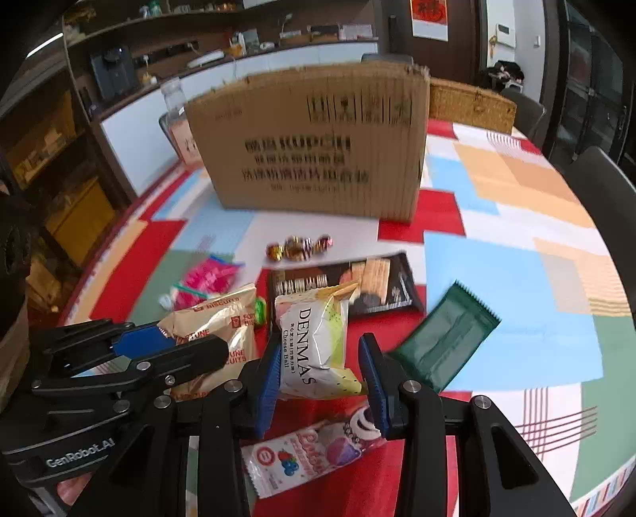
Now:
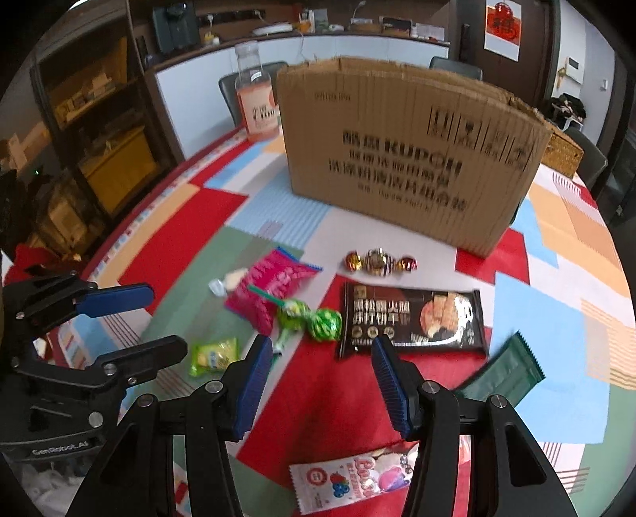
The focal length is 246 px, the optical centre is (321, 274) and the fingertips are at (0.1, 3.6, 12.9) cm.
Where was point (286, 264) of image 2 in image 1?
[213, 266]
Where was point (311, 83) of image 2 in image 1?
[210, 108]
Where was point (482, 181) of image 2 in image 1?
[375, 148]
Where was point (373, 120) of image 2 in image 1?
[264, 125]
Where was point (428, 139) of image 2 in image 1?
[313, 126]
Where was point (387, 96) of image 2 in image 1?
[269, 100]
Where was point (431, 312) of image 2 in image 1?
[349, 280]
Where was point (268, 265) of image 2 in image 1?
[200, 270]
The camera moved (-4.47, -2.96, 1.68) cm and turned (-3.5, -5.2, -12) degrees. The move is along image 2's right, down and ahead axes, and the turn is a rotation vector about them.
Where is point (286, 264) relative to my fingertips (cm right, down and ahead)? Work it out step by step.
Match in image 1: (213, 266)
Lens distortion: too large to triangulate
Depth ≈ 19.6 cm
Right of the camera = (x − centre x) × depth / focal length = (286 − 321) × 19.6 / 246 = -2.8 cm
Down from the camera = (y − centre y) × depth / focal length = (264 − 274) × 19.6 / 246 = -0.8 cm
From the fingertips = (right, down, depth) − fingertips = (-2.8, -0.8, 19.6) − (0.1, 3.6, 12.9) = (-2.9, -4.4, 6.7) cm
Is that point where the fingertips would close? no
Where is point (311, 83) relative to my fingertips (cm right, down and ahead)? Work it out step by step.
Match in image 1: (210, 108)
Lens distortion: too large to triangulate
Depth ≈ 15.6 cm
Right of the camera ≈ -0.8 cm
Down from the camera ≈ -15.5 cm
From the fingertips = (right, down, depth) − fingertips = (-0.8, -15.5, 15.6) − (0.1, 3.6, 12.9) = (-0.9, -19.1, 2.7) cm
Is that point where the fingertips would close? no
